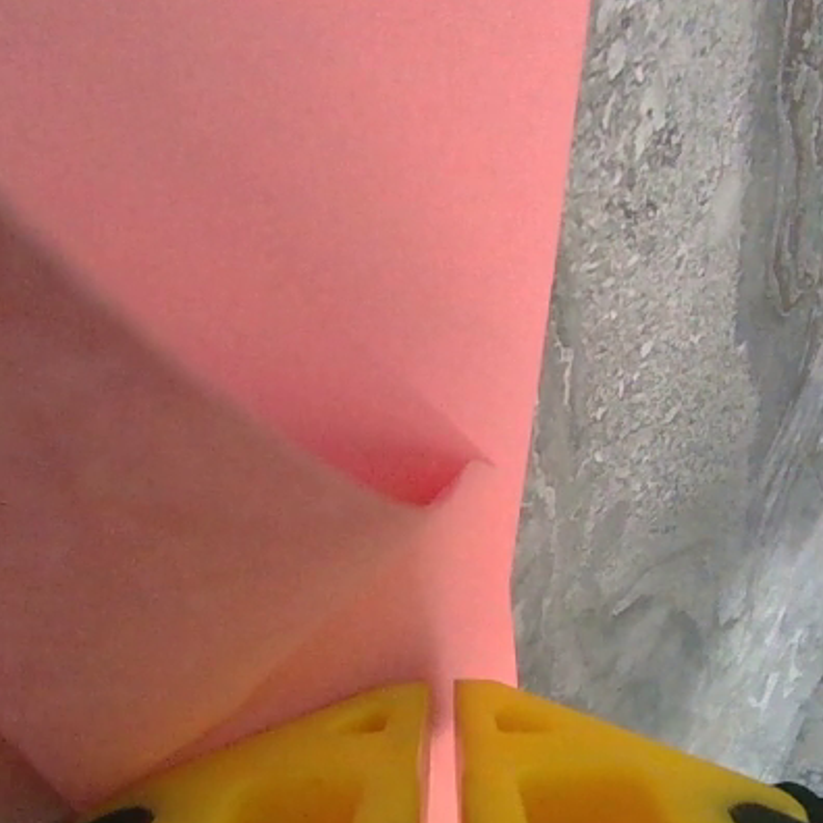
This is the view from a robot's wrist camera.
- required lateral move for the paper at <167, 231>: Left
